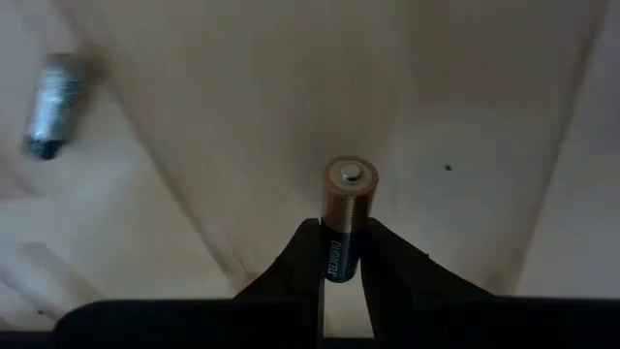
Prompt: If columns are counted from the image's left edge, is the small battery at (63, 80)'s column number minus the copper-and-black battery at (352, 175)'s positive or negative?
Response: negative

Prompt: Does a band rising from the image's bottom edge touch the small battery at (63, 80) before it touches the copper-and-black battery at (352, 175)?
Response: no

Prompt: To push the small battery at (63, 80) off the nearer of the photo's left and right edges, which side of it do I poke, right or left?
Response: right

